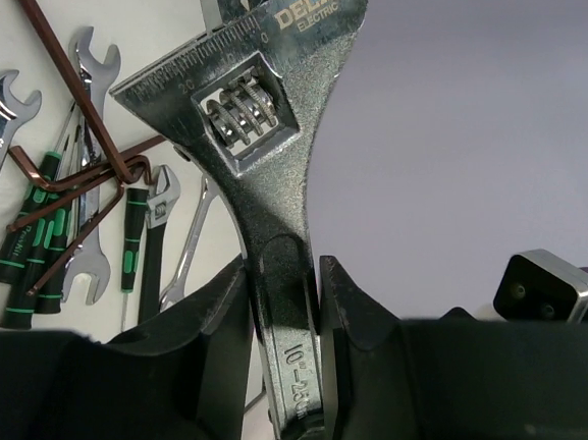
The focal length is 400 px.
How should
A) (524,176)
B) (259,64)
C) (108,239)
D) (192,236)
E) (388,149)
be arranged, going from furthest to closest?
(388,149) > (524,176) > (192,236) > (108,239) > (259,64)

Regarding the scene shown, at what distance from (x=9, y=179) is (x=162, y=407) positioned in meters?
0.281

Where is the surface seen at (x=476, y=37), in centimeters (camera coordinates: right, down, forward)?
(26.7, -26.8, 57.2)

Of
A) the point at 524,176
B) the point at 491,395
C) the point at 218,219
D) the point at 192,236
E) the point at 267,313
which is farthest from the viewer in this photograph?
the point at 524,176

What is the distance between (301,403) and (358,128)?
0.556 metres

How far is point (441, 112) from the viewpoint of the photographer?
0.594 m

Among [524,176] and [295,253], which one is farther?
[524,176]

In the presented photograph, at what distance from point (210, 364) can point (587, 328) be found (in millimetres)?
60

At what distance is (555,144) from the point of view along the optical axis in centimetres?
53.9

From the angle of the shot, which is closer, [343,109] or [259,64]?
[259,64]

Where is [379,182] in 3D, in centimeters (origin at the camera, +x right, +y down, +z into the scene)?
(13.7, -5.9, 63.4)

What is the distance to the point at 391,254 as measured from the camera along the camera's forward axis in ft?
2.071

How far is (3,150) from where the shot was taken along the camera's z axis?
26.5 cm

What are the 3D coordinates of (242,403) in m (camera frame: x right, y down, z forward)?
(-0.015, 0.052, 0.112)

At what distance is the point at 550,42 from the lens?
0.536 m

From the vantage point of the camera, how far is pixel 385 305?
63.8 centimetres

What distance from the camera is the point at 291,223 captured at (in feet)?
0.382

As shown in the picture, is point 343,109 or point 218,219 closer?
point 218,219

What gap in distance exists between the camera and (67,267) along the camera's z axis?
31.1 centimetres

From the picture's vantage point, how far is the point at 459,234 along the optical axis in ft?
1.942

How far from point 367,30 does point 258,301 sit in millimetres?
620

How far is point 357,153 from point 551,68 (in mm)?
294

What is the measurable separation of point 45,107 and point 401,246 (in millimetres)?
501
